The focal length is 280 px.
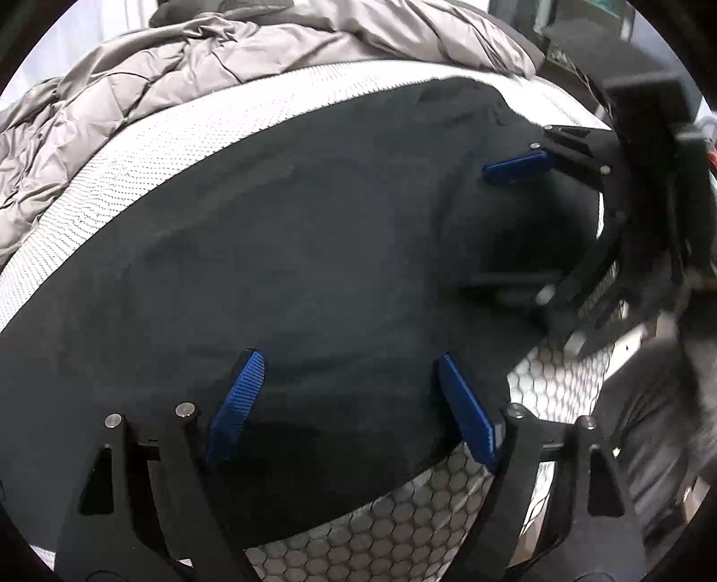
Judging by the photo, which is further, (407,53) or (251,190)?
(407,53)

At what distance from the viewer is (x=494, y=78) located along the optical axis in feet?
1.620

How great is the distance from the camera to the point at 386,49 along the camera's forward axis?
44.1 centimetres

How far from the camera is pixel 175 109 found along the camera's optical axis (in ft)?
1.172

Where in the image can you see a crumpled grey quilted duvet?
(112, 112)

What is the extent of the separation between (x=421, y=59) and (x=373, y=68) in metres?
0.119

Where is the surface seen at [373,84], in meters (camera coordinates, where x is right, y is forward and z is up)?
(0.040, 0.381, 0.343)

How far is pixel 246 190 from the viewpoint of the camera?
0.636 ft

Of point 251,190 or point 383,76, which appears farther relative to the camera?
point 383,76

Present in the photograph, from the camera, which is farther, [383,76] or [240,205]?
[383,76]

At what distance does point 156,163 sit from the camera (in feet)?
0.865

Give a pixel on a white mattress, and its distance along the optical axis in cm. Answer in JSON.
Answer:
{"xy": [134, 165], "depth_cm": 26.9}

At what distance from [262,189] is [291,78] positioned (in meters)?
0.389

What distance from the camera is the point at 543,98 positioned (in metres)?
0.465

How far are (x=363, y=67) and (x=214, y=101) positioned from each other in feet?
1.026

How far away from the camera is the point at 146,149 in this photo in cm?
28.8

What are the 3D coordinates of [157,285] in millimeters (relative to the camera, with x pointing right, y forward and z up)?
(-124, 150, 2)

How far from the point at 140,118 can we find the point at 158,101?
5.3 centimetres

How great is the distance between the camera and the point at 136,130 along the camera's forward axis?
1.087ft
